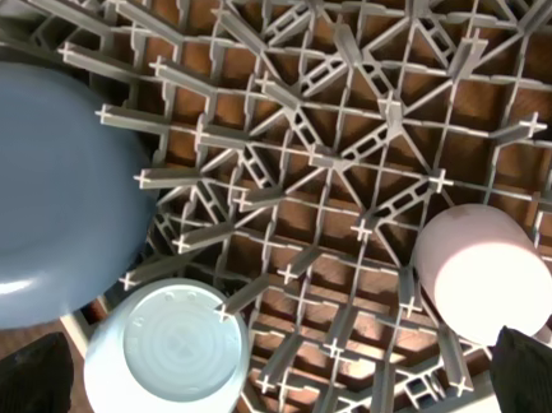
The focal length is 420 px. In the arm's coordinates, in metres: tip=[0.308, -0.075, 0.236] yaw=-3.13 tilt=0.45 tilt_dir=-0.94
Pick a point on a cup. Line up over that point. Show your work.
Cup: at (486, 279)
Spot straight below the gripper: (369, 241)
Error right in the image ≈ 0.066 m
Error up in the image ≈ -0.006 m
Image right, in the arm's axes = (cos(yaw), sin(yaw)) = (cos(-3.13), sin(-3.13)) = (-1.000, -0.012)
Image up, in the arm's axes = (-sin(yaw), cos(yaw)) = (0.012, -1.000)
Move = error right · image right + error up · image up = 0.066 · (-1.000, -0.012) + (-0.006) · (0.012, -1.000) = (-0.066, 0.005) m
Goal = tip + move = (0.308, -0.075) + (-0.066, 0.005) = (0.242, -0.070) m
Length of the move = √((-0.066)² + 0.005²) = 0.066 m
Already lined up (within 0.02 m)? 0.066 ≥ 0.02, so no
